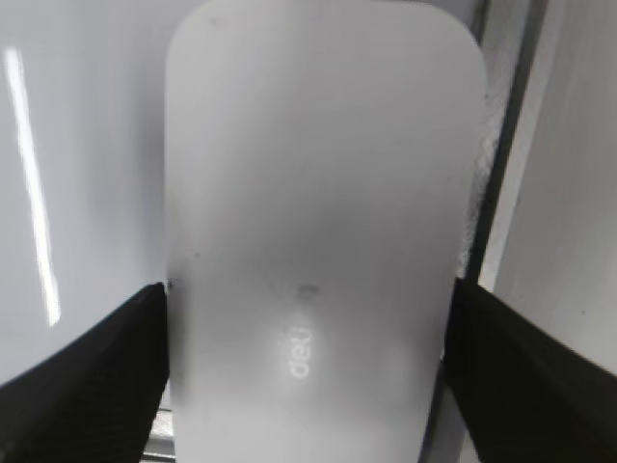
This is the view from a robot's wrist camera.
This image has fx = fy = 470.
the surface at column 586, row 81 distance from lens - 12 centimetres
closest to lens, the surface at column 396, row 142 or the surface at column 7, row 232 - The surface at column 396, row 142
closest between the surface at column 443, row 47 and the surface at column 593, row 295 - The surface at column 443, row 47
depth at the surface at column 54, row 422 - 7 centimetres
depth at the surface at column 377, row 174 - 10 centimetres
